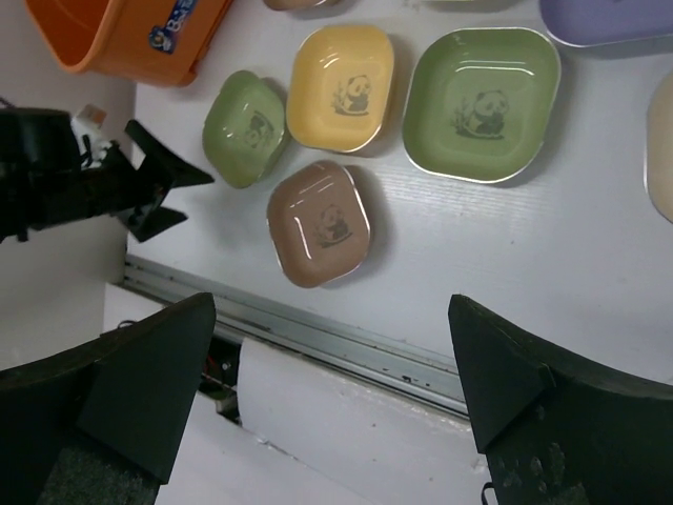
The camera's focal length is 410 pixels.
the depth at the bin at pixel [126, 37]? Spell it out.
Fifty-three centimetres.
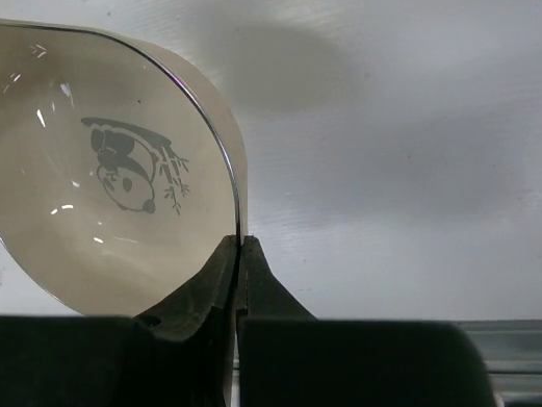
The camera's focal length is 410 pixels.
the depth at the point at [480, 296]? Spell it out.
Thirty-one centimetres.
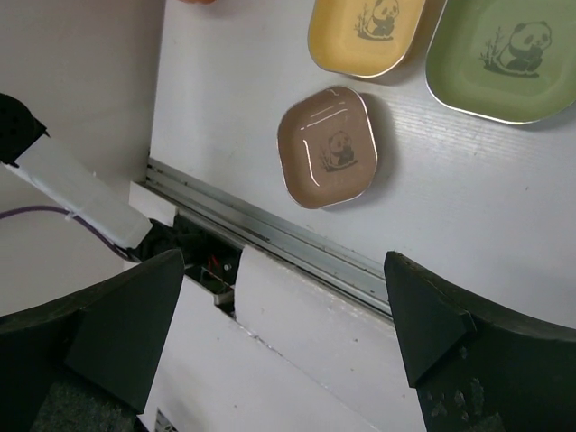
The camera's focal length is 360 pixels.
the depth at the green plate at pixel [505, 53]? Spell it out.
Thirty-four centimetres.
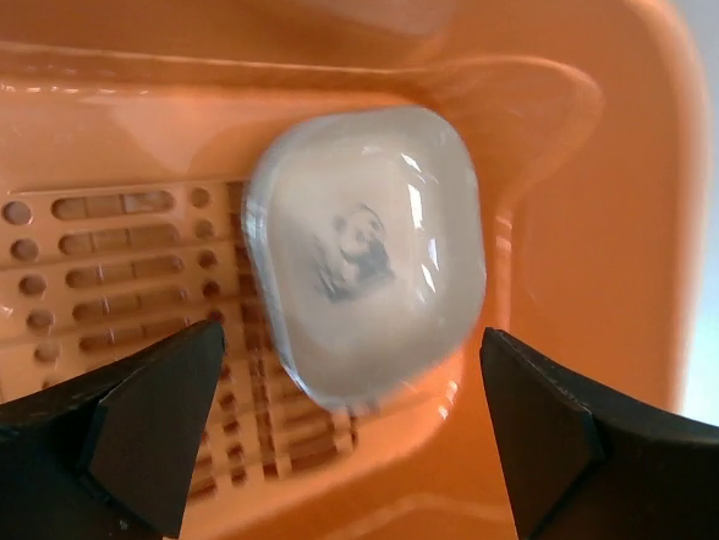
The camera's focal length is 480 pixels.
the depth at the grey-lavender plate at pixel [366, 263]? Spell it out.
Twenty-five centimetres.
